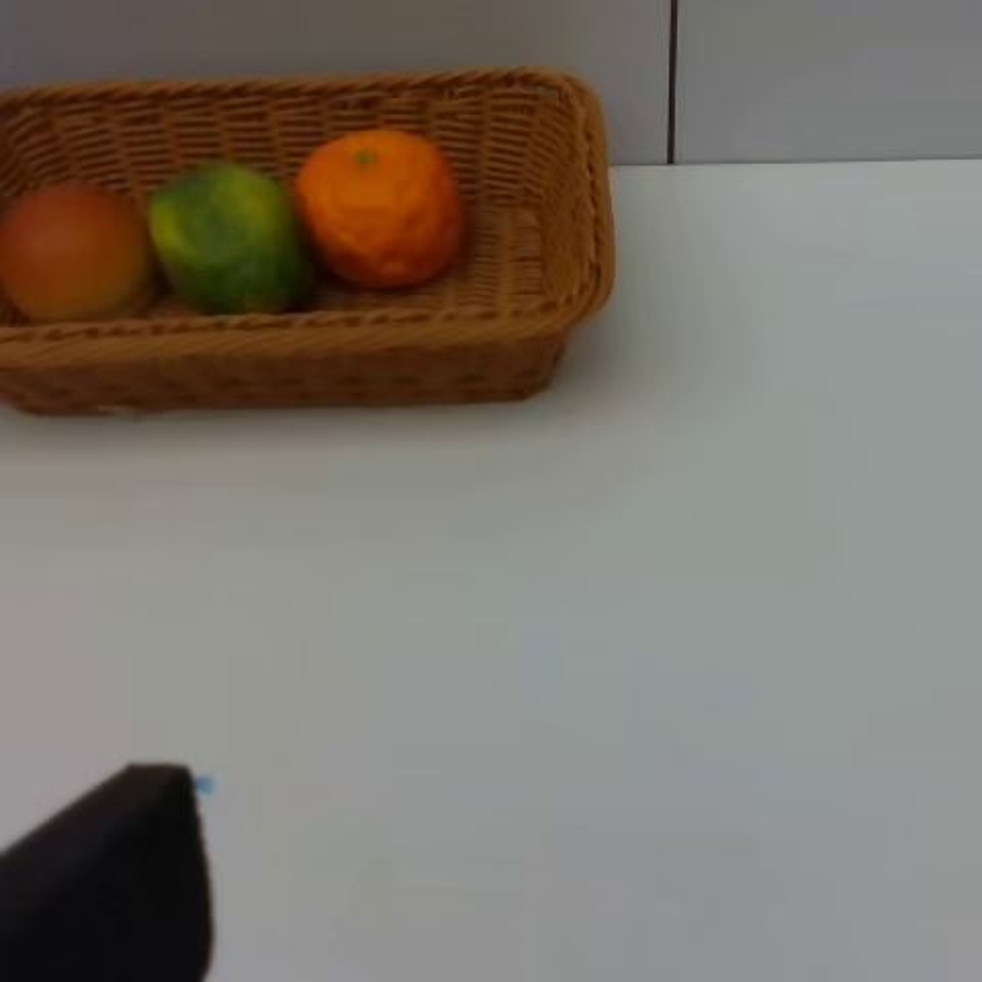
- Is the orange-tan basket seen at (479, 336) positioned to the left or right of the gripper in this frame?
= left
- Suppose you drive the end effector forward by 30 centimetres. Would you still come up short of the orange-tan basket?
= yes
